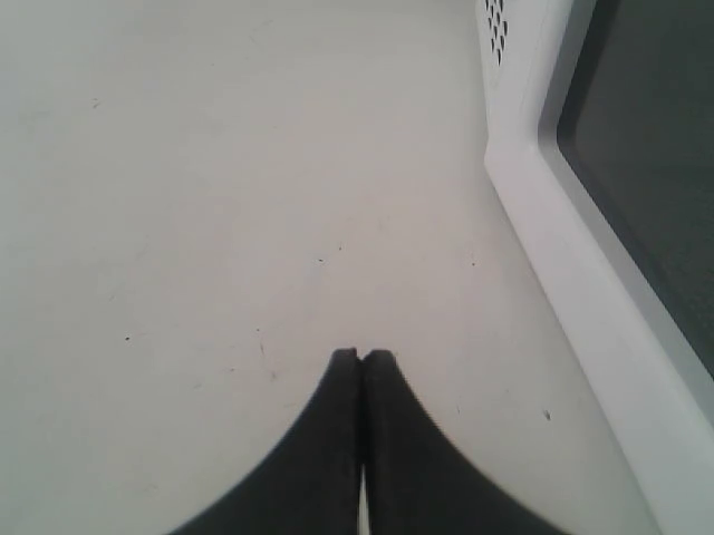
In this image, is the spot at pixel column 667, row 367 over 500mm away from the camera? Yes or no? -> No
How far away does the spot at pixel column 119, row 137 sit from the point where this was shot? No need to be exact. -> 430mm
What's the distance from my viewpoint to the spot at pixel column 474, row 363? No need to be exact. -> 276mm
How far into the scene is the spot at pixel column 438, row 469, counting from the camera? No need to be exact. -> 73mm
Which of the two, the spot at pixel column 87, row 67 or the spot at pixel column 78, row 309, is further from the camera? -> The spot at pixel column 87, row 67
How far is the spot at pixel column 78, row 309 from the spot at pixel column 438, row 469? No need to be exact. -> 282mm
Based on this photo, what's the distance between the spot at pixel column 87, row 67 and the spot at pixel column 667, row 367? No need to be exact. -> 523mm
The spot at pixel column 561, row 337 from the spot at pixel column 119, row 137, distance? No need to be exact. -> 349mm
